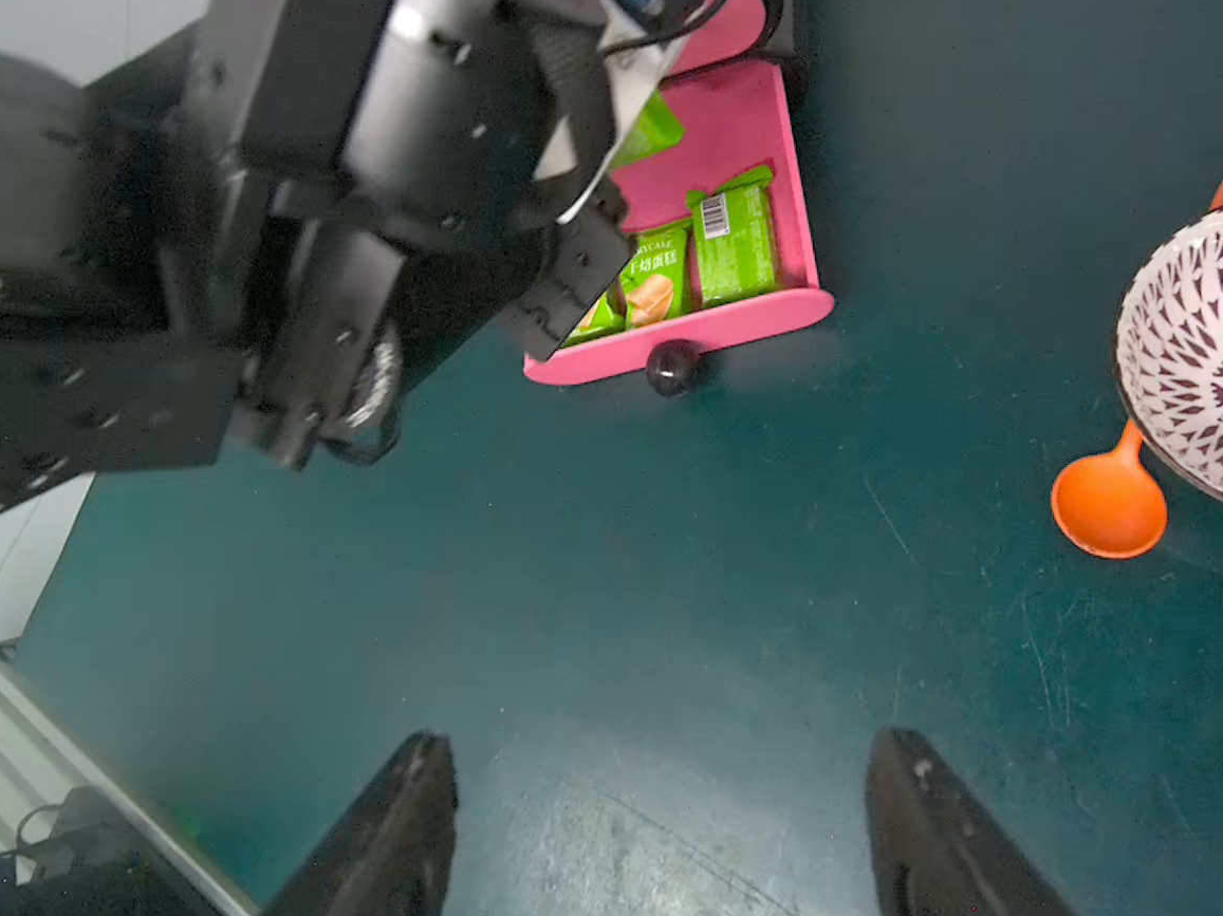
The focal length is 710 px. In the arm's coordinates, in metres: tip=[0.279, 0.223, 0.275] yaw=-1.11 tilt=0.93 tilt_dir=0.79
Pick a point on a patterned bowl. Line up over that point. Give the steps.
Patterned bowl: at (1146, 419)
Where the gripper would land: (879, 728)
Gap right in the picture ≈ 0.120 m
Gap up in the picture ≈ 0.107 m
Picture right, in the arm's axes = (cos(yaw), sin(yaw)) = (cos(-1.11), sin(-1.11)) = (0.445, -0.896)
Picture up, in the arm's axes = (-sin(yaw), cos(yaw)) = (0.896, 0.445)
Move = gap right · picture right + gap up · picture up = 0.120 · (0.445, -0.896) + 0.107 · (0.896, 0.445) = (0.149, -0.060) m
Target = tip + move = (0.279, 0.223) + (0.149, -0.060) = (0.428, 0.163) m
Length of the move = √(0.149² + (-0.060)²) = 0.161 m
Lined up before moving (within 0.02 m)? 0.161 ≥ 0.02, so no
